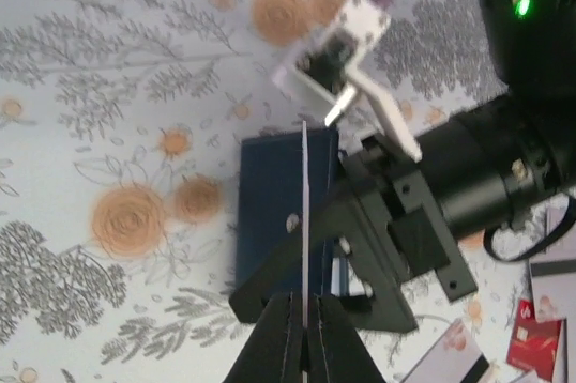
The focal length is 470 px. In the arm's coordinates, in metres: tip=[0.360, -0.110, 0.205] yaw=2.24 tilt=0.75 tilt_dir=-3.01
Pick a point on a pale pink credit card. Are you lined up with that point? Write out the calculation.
Pale pink credit card: pixel (564, 277)
Where the gripper would land if lowered straight down: (164, 269)
Gap right in the image ≈ 0.338 m
Gap up in the image ≈ -0.020 m
Image right, in the arm's axes = (cos(yaw), sin(yaw)) = (cos(2.24), sin(2.24)) = (-0.620, 0.784)
Image up, in the arm's axes = (-sin(yaw), cos(yaw)) = (-0.784, -0.620)
Move = gap right · image right + gap up · image up = 0.338 · (-0.620, 0.784) + (-0.020) · (-0.784, -0.620) = (-0.194, 0.277) m
Target = tip + move = (0.360, -0.110) + (-0.194, 0.277) = (0.166, 0.167) m
Length of the move = √((-0.194)² + 0.277²) = 0.338 m
Lined up (within 0.02 m)? 0.338 ≥ 0.02, so no
